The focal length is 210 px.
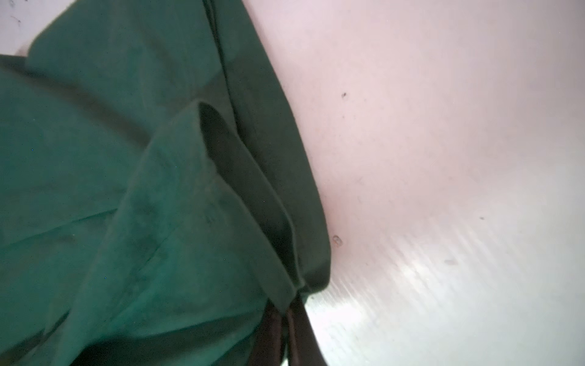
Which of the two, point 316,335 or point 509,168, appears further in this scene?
point 316,335

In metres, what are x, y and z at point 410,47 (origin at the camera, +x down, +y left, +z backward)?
(-0.061, -0.063, -0.099)

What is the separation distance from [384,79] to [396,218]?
0.07 meters

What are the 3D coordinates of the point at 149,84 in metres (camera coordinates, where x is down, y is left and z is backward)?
(-0.054, 0.078, -0.122)

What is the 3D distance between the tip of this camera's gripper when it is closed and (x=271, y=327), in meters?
0.03

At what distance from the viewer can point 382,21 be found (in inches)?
4.00

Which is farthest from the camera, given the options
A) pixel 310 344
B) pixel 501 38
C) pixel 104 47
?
pixel 104 47

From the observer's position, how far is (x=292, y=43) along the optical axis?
0.363ft

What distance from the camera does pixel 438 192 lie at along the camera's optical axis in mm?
99

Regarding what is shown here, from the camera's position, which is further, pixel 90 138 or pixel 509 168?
pixel 90 138

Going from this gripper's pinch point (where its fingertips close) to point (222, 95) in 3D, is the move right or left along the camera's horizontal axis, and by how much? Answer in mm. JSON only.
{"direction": "left", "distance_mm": 32}

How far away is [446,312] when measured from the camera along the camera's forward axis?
0.10 metres

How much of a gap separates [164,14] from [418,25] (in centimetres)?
13.8

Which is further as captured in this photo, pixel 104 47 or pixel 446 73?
pixel 104 47

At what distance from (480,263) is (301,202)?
0.09 m

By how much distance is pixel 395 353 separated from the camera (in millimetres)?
107

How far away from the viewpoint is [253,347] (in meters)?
0.06

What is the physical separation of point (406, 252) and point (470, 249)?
0.03m

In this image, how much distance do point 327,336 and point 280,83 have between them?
0.443 feet

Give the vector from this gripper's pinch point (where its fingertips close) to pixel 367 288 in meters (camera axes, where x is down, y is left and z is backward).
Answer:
(0.002, -0.047, -0.015)

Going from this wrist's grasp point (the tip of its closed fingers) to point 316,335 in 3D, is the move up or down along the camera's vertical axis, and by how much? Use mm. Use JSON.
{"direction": "down", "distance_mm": 31}

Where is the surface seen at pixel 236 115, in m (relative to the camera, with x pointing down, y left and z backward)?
(-0.035, 0.025, -0.114)

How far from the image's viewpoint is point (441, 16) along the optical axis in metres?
0.10

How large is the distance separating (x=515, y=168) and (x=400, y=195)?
0.05 metres

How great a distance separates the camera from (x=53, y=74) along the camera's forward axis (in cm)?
14.0

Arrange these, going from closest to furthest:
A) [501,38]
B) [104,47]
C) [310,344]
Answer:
[310,344]
[501,38]
[104,47]

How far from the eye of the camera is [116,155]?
127 millimetres
